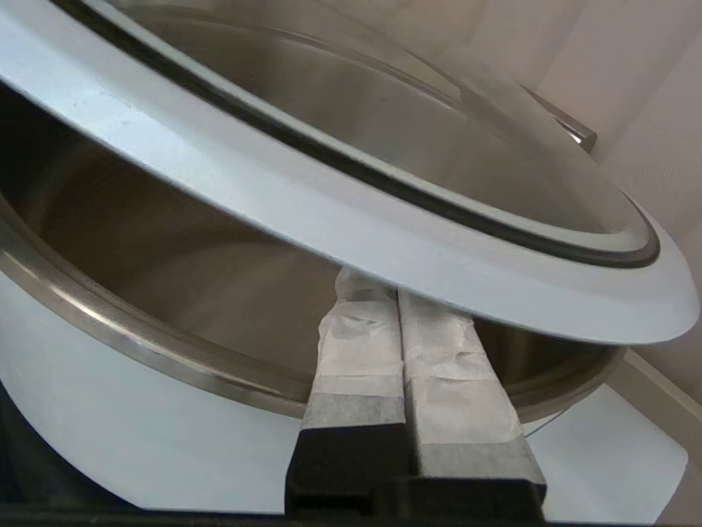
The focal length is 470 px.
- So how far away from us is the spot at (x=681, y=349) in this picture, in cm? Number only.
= 33.9
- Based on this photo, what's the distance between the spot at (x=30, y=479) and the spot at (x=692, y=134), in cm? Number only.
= 41.0
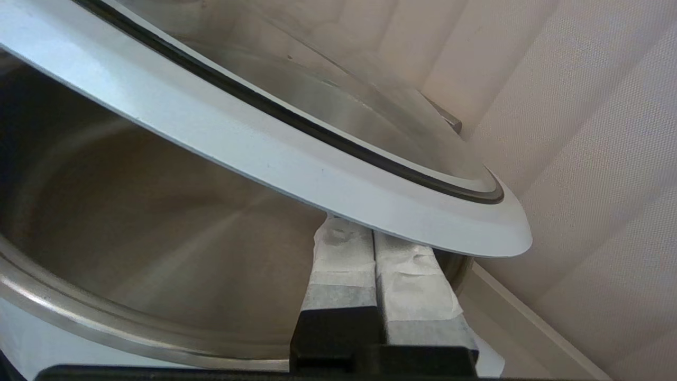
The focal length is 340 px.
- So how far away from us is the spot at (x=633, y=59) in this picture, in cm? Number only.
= 26.2
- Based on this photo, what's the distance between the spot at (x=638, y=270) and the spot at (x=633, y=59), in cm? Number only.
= 17.3
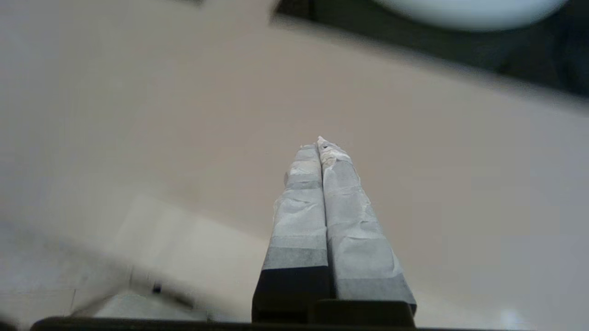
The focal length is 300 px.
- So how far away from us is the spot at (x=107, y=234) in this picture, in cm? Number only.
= 21.7
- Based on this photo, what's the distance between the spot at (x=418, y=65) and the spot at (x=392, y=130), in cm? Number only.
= 7.8
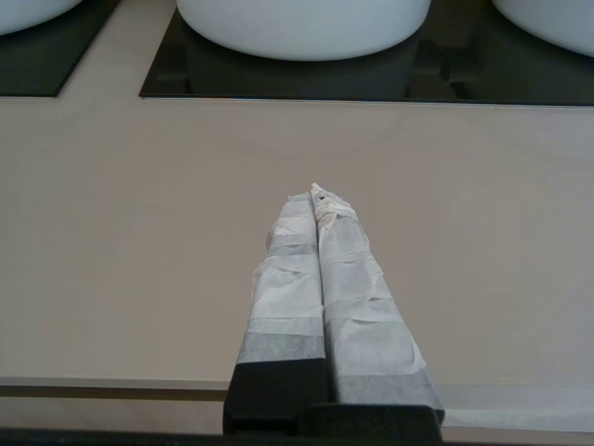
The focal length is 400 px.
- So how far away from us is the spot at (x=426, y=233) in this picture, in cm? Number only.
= 27.8
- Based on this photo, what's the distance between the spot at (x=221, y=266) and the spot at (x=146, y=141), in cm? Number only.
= 14.6
